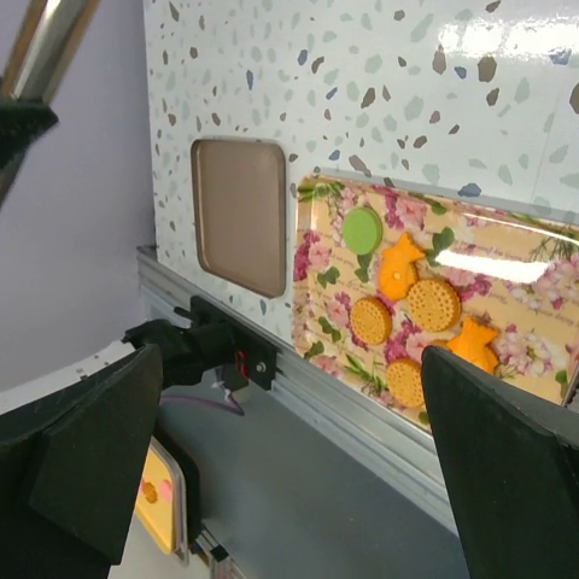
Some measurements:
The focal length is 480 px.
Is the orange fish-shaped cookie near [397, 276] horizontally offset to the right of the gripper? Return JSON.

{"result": true}

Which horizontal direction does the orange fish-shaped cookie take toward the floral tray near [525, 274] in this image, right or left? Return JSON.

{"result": "right"}

